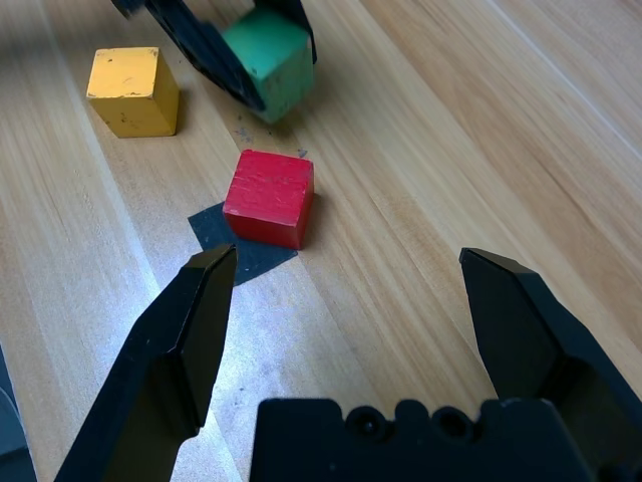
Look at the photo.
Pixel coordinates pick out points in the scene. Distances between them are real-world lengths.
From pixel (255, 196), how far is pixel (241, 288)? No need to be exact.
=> Roughly 0.06 m.
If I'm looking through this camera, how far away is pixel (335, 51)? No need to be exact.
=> Roughly 0.28 m.
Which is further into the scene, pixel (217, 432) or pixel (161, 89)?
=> Pixel (161, 89).
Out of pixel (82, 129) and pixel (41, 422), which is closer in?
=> Pixel (41, 422).
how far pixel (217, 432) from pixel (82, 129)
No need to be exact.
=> Roughly 0.21 m.
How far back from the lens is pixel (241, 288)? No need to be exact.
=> Roughly 0.23 m.
